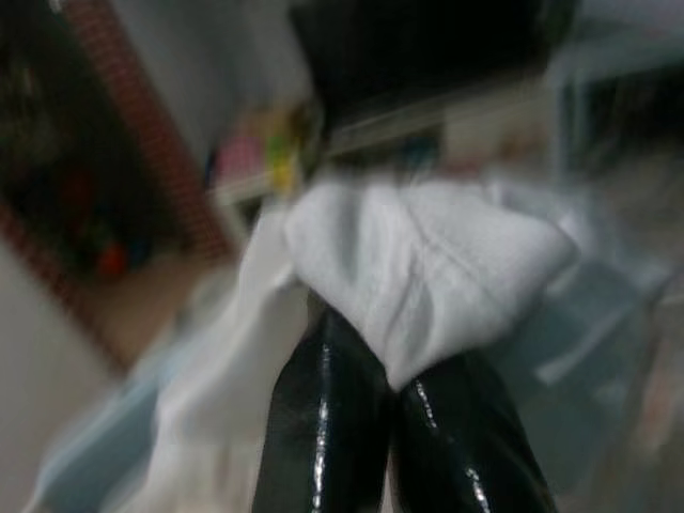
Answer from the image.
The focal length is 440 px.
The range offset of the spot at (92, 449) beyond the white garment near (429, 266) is 234 mm.
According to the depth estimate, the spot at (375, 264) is 72 mm from the camera.
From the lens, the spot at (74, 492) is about 292 mm away.
